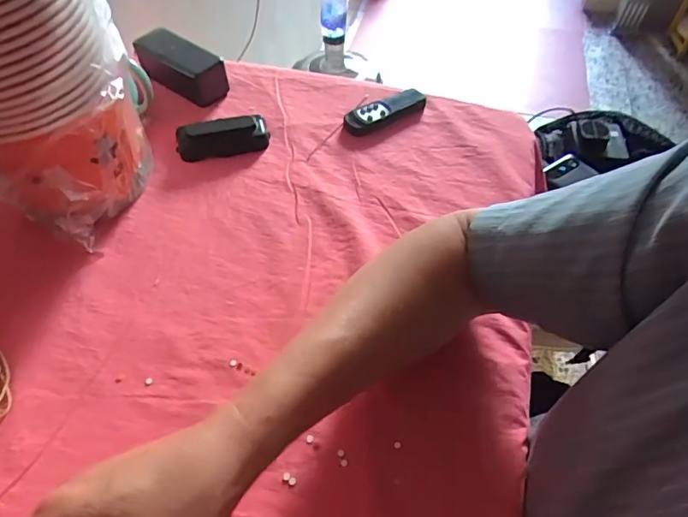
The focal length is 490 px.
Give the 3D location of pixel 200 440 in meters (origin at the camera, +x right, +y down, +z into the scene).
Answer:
(-0.078, 0.100, 0.268)

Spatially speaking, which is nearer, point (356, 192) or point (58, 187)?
point (58, 187)

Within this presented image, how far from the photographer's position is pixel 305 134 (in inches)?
24.29

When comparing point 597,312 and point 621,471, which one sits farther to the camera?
point 597,312

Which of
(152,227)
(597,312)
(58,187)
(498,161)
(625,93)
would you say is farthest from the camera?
(625,93)

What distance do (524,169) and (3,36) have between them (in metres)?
0.52

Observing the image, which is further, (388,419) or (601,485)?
(388,419)

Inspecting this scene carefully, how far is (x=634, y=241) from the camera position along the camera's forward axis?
0.28 metres

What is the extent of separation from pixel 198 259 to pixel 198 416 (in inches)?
6.41

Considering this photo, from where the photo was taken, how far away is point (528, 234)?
33.5cm

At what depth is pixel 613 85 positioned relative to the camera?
2167mm

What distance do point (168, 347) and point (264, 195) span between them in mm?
198

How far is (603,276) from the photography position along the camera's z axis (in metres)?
0.29

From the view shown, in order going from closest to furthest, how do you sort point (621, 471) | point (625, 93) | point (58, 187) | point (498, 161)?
1. point (621, 471)
2. point (58, 187)
3. point (498, 161)
4. point (625, 93)

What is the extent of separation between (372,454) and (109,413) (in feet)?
0.72

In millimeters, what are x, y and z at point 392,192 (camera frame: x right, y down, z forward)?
(55, -76, 562)

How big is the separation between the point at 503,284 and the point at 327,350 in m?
0.14

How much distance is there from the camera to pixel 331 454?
15.26 inches

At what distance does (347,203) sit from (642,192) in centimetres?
31.4

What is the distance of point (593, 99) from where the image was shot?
2.09 meters

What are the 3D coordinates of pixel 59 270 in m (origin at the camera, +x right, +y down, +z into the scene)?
(-0.281, 0.011, 0.483)

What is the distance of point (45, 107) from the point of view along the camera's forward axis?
40.8 centimetres

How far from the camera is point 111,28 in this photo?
42.5 centimetres
